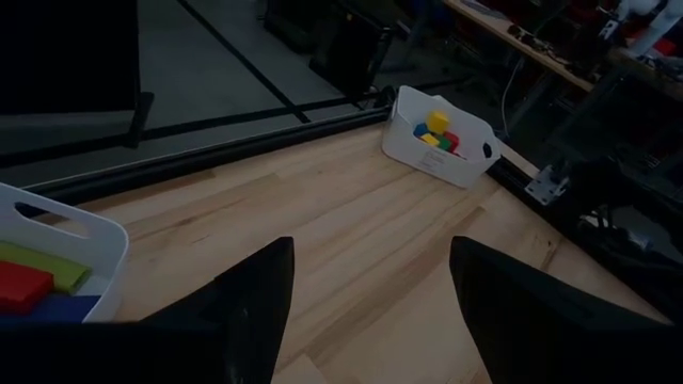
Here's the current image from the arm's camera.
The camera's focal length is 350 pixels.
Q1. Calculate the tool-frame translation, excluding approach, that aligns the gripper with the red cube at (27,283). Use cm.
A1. Aligning the claw with the red cube at (27,283) in the gripper's own frame takes 25.1 cm to the left and 9.6 cm down.

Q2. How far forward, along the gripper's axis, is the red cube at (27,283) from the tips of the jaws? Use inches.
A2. 4.9 in.

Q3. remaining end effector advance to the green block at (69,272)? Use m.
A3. Around 0.146 m to go.

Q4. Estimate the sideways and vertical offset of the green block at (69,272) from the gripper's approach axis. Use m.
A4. It's 0.237 m to the left and 0.101 m down in the gripper's frame.

